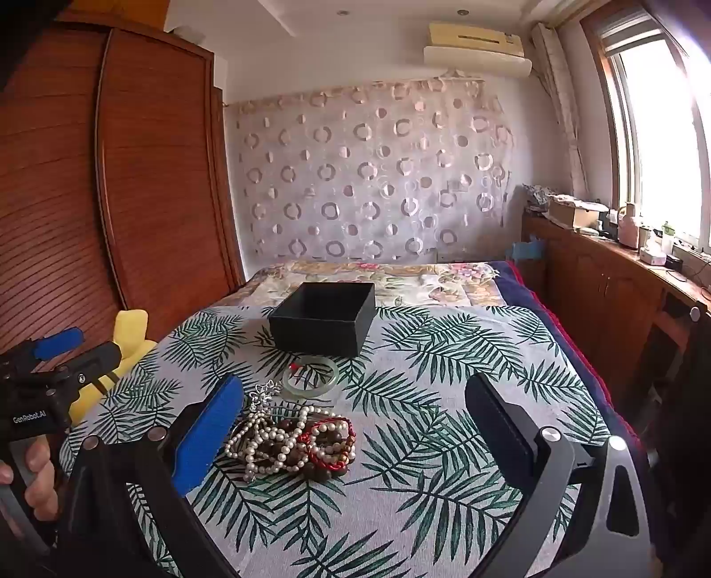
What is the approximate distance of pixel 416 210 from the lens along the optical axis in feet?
6.711

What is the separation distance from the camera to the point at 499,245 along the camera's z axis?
201.7 centimetres

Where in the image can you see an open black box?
(324, 318)

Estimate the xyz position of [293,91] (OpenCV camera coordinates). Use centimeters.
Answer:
(-50.7, -172.6, 174.1)

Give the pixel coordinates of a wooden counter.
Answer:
[622,276]

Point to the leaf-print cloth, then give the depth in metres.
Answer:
(422,467), 0.203 metres

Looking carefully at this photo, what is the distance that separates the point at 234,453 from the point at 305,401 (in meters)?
0.106

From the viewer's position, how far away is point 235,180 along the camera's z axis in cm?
211.5

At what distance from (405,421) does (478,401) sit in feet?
0.607

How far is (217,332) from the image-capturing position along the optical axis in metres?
0.456

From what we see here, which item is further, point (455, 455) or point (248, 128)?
point (248, 128)

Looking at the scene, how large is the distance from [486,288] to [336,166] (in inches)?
58.89

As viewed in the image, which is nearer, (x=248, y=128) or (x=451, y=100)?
(x=451, y=100)

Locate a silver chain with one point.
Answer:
[262, 396]

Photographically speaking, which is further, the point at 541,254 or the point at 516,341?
the point at 541,254

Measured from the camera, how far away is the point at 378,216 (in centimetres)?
211.1

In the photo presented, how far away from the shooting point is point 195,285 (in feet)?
3.747

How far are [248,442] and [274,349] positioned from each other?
0.173 meters

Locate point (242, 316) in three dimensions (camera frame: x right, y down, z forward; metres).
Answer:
(-0.217, 0.033, 0.503)

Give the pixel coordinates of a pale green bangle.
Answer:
(311,378)

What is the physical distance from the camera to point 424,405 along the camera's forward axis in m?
0.272

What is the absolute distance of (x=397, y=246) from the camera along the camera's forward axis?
2189mm
